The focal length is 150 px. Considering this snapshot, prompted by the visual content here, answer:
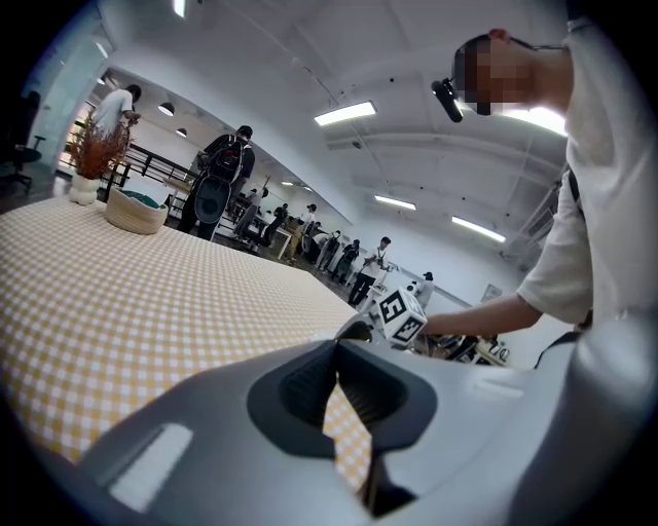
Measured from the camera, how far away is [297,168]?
11.385ft

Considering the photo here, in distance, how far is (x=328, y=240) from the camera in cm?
513.9

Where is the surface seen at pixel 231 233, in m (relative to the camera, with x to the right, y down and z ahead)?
(-2.424, -0.680, 3.336)

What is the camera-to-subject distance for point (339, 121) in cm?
276.6

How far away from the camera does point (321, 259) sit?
5.375 metres

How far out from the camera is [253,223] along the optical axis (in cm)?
318.4

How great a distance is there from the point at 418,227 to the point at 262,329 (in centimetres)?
499.6

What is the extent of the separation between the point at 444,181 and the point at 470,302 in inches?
122.54

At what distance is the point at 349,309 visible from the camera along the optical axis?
0.718 m

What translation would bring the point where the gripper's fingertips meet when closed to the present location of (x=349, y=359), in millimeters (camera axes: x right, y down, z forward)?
(3, 11, -18)

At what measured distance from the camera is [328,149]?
3738mm

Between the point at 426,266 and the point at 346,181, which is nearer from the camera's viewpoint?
the point at 426,266

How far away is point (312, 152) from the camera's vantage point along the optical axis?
3.496 m

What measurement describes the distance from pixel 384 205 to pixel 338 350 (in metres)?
5.573

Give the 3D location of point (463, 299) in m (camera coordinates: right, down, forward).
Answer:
(3.468, 1.003, 3.342)

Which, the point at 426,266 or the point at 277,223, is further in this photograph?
the point at 426,266

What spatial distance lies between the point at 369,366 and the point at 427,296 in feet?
13.770

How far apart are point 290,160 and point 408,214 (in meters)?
3.745

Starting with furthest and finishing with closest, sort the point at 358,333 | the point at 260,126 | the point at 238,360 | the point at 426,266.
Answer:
the point at 426,266
the point at 260,126
the point at 358,333
the point at 238,360

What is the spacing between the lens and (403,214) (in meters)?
4.595

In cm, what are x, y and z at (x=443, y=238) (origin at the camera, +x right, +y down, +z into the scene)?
(317.3, -65.7, 385.5)

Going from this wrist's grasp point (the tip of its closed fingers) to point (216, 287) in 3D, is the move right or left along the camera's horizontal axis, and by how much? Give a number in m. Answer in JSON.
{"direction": "left", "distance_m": 0.298}

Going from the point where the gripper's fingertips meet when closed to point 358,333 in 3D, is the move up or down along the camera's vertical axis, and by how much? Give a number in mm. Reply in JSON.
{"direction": "down", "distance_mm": 110}

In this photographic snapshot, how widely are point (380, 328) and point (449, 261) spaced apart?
15.170 feet

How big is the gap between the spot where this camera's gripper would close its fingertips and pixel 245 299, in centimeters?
34.6

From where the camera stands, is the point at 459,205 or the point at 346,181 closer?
the point at 459,205

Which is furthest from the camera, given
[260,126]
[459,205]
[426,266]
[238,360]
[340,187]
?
[340,187]
